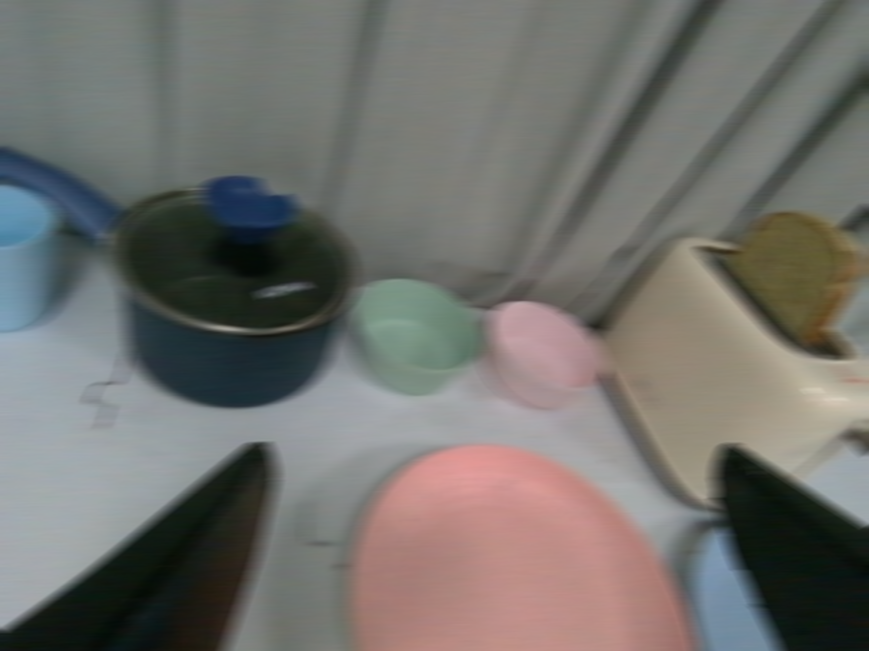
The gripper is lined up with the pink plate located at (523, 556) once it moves 54 mm to the right and 259 mm down.
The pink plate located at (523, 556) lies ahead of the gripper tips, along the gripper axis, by 174 mm.
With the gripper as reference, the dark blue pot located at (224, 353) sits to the left.
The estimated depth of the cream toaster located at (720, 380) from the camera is 448 mm.
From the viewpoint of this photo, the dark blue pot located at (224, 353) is 352 mm away.
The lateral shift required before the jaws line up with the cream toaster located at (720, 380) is 229 mm to the right.
